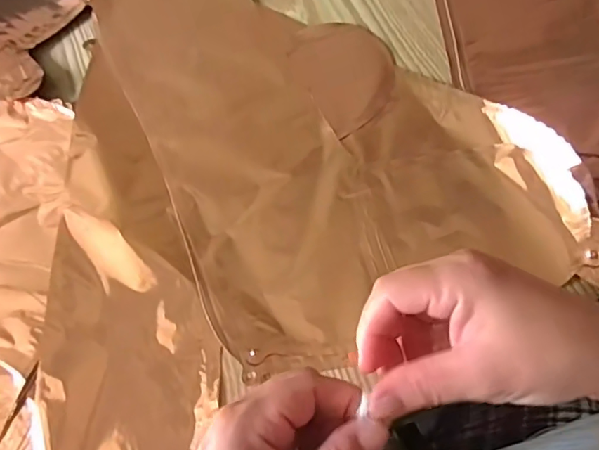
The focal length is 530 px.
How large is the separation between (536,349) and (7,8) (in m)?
0.486

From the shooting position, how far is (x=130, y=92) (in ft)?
1.393

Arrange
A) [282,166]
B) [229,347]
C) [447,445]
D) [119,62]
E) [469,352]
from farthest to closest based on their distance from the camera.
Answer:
[447,445]
[119,62]
[282,166]
[229,347]
[469,352]

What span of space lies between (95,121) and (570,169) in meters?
0.349

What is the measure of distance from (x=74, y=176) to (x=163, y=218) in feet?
0.250

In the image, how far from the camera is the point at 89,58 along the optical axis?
1.455ft

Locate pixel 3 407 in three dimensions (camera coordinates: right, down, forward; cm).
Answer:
(-18.9, 11.7, 35.1)

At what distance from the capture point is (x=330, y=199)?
378 millimetres

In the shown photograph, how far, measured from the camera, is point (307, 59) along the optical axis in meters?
0.419

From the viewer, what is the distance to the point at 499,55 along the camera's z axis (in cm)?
41.0

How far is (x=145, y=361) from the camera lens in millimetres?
354

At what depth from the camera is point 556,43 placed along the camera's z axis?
1.337 feet

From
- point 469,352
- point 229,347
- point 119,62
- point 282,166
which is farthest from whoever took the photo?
point 119,62

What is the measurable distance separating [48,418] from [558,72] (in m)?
0.440

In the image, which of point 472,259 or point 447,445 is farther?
point 447,445

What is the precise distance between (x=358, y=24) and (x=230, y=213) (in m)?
0.189

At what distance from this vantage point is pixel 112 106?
0.420 metres

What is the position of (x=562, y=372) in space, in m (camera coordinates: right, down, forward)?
(0.113, 0.063, 0.223)

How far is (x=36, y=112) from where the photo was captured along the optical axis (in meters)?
0.415

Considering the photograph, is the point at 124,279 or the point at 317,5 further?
the point at 317,5

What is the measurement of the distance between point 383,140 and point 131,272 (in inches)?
8.03

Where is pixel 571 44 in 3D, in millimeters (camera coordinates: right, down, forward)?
(217, -143, 406)

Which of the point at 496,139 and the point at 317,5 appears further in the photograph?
the point at 317,5
